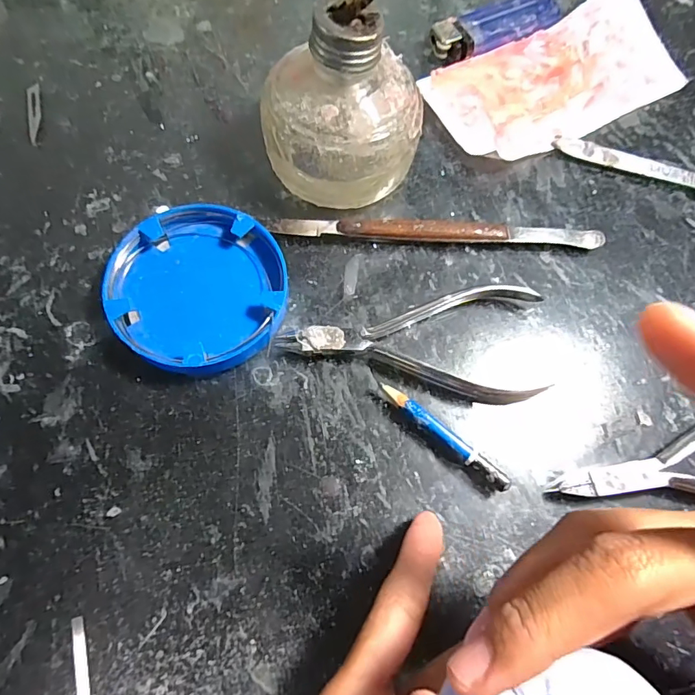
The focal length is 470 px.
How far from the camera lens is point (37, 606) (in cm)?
18.0

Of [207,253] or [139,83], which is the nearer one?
[207,253]

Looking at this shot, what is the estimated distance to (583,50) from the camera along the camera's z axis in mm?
281

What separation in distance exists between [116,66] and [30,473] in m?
0.23

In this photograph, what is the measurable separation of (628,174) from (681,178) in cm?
2.6

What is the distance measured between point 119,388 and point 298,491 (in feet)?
0.30

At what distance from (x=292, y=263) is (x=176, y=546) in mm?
136

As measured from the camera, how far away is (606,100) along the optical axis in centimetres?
26.8

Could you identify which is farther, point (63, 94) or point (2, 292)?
point (63, 94)

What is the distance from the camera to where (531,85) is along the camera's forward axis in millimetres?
271

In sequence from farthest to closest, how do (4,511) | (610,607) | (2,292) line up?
(2,292)
(4,511)
(610,607)

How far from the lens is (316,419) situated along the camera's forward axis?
0.683ft

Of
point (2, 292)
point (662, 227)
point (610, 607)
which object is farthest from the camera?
point (662, 227)

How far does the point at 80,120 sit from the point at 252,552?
0.24 metres

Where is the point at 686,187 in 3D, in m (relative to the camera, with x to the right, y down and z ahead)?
(0.184, -0.087, 0.253)

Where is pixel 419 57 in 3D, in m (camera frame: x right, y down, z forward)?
(0.043, -0.174, 0.280)

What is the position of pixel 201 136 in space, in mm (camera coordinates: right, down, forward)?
(-80, -116, 256)

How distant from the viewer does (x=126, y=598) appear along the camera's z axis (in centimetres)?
18.4

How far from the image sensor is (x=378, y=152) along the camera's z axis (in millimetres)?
208

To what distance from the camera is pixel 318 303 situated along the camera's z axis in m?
0.23

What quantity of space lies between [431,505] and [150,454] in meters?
0.12

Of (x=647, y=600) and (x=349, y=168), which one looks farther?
(x=349, y=168)

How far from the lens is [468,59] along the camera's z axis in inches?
10.77
